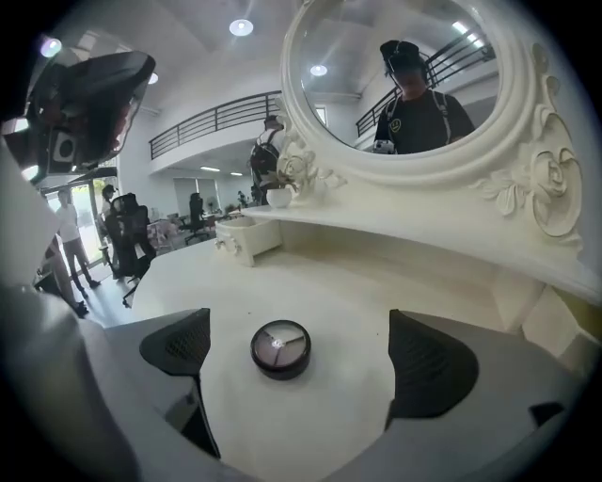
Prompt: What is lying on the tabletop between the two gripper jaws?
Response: A round black case with a clear top

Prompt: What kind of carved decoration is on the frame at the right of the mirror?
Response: Roses and leaves

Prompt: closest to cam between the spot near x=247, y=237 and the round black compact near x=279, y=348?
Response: round black compact

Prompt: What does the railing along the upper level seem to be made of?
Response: Dark metal

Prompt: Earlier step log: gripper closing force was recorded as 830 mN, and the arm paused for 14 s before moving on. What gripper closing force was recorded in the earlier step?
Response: 830 mN

